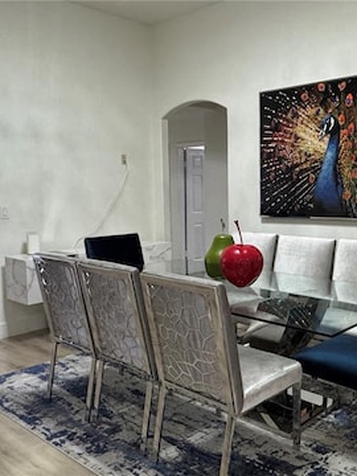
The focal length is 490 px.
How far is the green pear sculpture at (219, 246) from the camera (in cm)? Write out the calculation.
Endpoints: (224, 220), (209, 277)
True size ≈ 39.4 cm
Size in the image = √((224 − 209)² + (277 − 220)²) = 59 px
Distance = focal length × true size ÷ size in the image = 490 × 39.4 ÷ 59 = 327.2 cm
